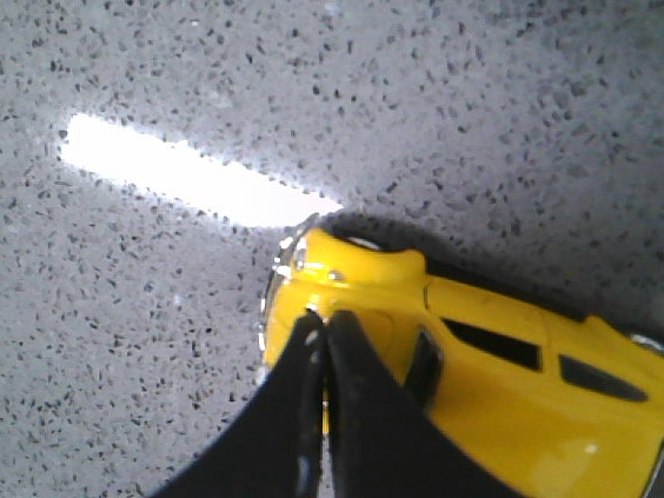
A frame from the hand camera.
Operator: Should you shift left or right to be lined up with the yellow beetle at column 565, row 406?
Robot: I'm going with right.
